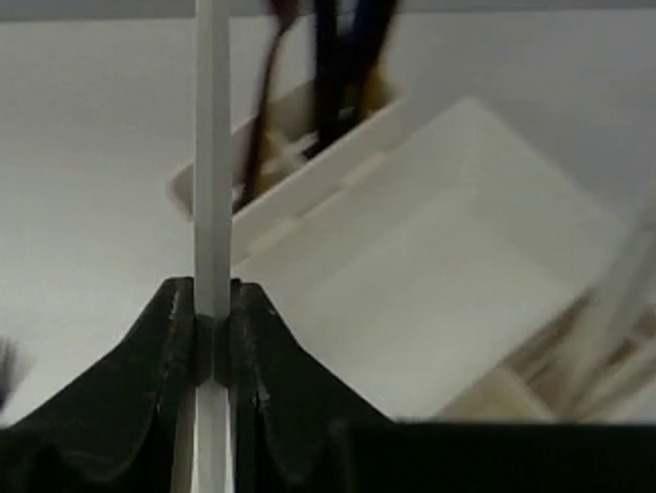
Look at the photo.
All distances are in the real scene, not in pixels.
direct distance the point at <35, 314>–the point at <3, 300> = 3 cm
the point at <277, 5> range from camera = 36 cm
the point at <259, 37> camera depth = 58 cm
